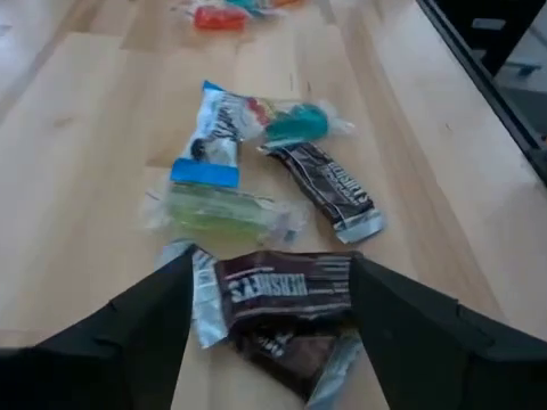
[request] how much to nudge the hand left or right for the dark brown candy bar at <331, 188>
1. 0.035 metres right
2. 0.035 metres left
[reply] 1. 0.035 metres right
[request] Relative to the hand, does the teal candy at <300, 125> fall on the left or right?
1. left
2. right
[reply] 2. right
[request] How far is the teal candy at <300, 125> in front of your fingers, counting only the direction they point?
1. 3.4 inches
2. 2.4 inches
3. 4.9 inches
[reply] 3. 4.9 inches
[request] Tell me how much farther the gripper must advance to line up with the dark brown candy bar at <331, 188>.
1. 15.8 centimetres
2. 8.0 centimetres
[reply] 2. 8.0 centimetres
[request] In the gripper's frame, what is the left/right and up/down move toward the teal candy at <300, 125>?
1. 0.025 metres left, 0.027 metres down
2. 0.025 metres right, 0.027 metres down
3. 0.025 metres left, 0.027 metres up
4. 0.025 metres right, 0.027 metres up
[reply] 4. 0.025 metres right, 0.027 metres up
